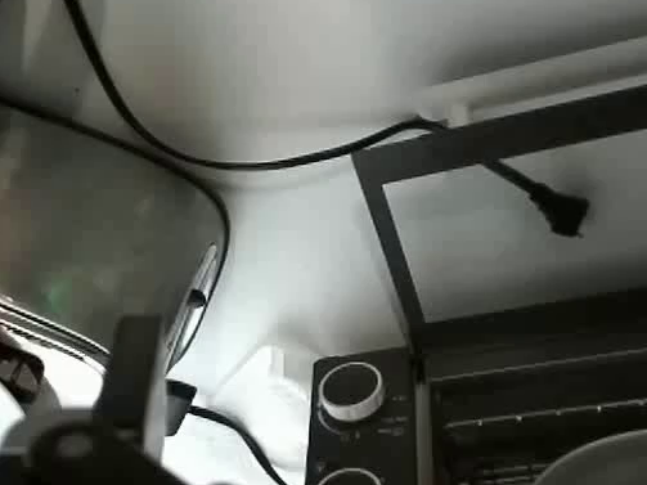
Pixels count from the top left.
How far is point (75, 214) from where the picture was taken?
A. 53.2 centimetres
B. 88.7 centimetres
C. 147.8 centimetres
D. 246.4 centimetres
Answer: A.
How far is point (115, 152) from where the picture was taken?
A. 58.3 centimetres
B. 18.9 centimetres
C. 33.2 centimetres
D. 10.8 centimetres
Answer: A.
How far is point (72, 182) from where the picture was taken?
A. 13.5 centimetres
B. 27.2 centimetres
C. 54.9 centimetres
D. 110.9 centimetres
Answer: C.
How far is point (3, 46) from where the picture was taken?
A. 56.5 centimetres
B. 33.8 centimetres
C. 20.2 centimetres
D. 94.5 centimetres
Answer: A.
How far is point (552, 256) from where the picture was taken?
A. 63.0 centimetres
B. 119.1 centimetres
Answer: A.
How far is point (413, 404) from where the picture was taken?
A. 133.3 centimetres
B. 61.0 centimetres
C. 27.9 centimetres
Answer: B.
